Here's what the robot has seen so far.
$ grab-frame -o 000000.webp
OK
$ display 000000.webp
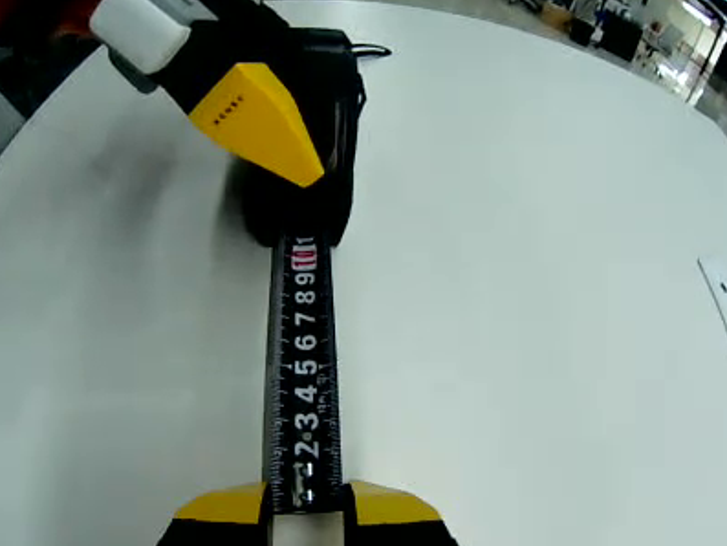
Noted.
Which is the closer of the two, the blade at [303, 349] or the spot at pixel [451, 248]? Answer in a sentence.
I'd say the blade at [303, 349].

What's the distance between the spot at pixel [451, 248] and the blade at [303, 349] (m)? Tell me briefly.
Close to 0.100 metres.

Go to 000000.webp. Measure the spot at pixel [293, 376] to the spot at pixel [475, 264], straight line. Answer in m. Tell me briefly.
Around 0.111 metres, point to point.

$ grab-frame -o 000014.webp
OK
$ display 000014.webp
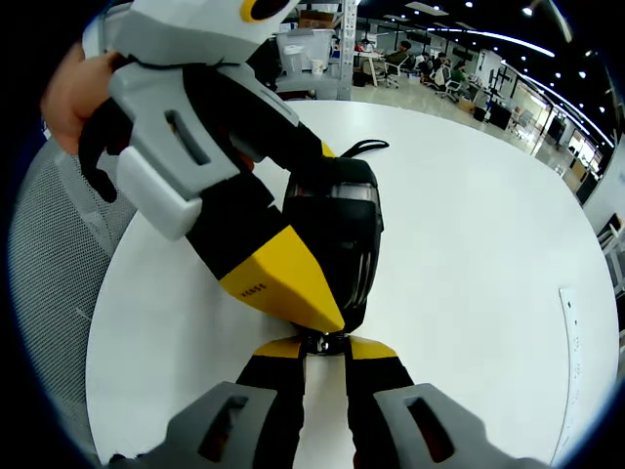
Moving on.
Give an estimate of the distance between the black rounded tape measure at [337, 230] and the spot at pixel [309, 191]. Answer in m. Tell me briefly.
0.020 metres

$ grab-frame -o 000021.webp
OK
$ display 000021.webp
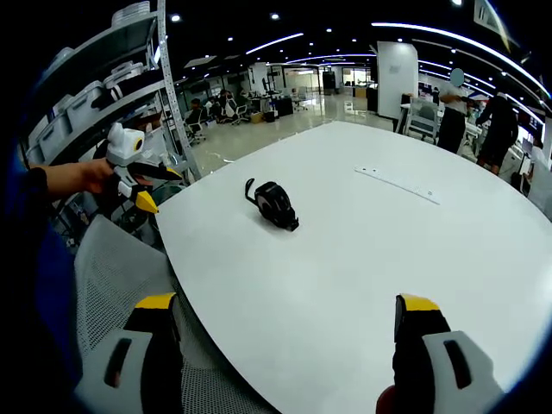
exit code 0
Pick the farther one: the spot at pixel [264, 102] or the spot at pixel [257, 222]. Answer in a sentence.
The farther one is the spot at pixel [264, 102].

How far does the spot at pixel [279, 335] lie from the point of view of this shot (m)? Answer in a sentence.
It's about 0.226 metres away.

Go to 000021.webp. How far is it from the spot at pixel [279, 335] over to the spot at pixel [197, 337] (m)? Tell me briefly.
Straight line: 0.144 metres.

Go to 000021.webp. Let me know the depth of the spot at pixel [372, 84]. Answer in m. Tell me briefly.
Approximately 4.074 metres.

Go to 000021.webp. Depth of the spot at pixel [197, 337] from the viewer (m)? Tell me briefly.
Depth: 0.233 metres.

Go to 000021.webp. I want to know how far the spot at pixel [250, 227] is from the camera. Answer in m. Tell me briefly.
Looks like 0.413 metres.

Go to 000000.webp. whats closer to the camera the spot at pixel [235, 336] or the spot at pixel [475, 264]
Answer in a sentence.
The spot at pixel [235, 336] is closest.

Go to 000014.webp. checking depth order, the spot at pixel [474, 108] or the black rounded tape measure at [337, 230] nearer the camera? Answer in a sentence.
The black rounded tape measure at [337, 230] is closer to the camera.

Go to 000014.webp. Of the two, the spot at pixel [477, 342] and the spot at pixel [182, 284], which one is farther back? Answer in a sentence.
It would be the spot at pixel [182, 284].

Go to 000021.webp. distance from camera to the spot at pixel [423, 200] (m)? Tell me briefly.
Approximately 0.400 metres.

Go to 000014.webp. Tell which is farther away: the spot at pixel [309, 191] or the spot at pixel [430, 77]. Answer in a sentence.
The spot at pixel [430, 77] is farther.

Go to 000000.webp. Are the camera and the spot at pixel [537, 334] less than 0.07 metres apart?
nope

